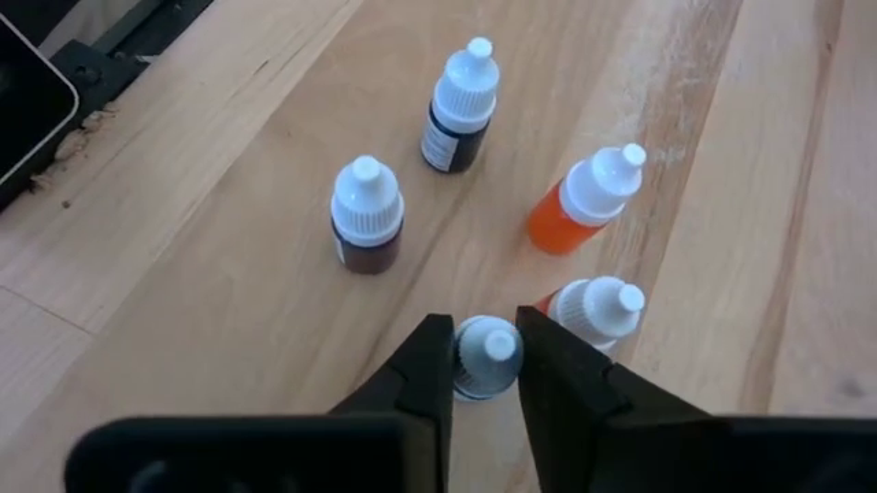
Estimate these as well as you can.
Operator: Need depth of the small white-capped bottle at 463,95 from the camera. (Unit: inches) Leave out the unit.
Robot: 4.6
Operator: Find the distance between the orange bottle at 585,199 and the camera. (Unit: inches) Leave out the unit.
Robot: 4.6
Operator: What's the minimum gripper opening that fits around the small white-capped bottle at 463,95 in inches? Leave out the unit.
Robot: 0.7
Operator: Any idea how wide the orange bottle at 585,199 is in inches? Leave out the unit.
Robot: 0.7
